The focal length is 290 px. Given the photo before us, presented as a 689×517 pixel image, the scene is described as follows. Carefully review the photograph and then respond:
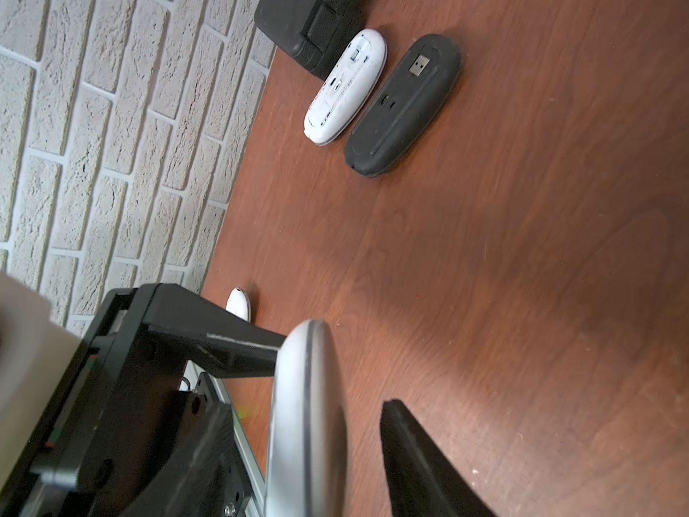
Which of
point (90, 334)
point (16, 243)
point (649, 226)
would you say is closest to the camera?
point (90, 334)

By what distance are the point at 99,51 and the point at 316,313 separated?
0.488 meters

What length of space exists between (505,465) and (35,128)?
0.641 meters

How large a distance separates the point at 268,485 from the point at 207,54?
23.81 inches

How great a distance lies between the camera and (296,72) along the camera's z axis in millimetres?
396

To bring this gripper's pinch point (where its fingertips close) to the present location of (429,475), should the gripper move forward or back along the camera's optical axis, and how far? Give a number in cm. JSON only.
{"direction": "back", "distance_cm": 2.3}

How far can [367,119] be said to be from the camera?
0.830 feet

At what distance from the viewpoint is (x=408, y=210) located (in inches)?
9.49

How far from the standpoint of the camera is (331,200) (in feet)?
1.005

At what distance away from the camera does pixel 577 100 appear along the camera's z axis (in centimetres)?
17.8

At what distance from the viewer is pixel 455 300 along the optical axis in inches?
8.09

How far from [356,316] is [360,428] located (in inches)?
3.24

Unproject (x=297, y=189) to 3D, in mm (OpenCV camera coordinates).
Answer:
(-60, -79, 351)

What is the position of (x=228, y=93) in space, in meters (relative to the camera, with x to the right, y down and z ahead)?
(-0.221, -0.291, 0.519)

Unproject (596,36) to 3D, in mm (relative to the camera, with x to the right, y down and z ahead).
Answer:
(137, -114, 177)

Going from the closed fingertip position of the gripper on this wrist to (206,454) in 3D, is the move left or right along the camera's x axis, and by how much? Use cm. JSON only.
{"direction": "left", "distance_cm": 2.2}

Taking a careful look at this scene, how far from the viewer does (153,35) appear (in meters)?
0.422

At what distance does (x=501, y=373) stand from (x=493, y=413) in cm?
2.2

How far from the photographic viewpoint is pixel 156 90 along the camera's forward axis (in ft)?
1.467

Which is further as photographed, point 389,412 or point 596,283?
point 596,283

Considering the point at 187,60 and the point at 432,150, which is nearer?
the point at 432,150

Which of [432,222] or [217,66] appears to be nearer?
[432,222]

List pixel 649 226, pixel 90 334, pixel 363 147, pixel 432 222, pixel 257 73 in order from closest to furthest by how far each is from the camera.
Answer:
pixel 90 334, pixel 649 226, pixel 432 222, pixel 363 147, pixel 257 73

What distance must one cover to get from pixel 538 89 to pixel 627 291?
0.118 metres

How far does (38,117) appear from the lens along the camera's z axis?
1.195ft

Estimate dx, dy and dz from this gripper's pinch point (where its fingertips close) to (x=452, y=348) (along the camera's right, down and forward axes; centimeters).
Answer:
(8.1, 0.6, 10.6)

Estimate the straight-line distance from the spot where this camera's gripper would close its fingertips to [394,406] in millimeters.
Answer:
28
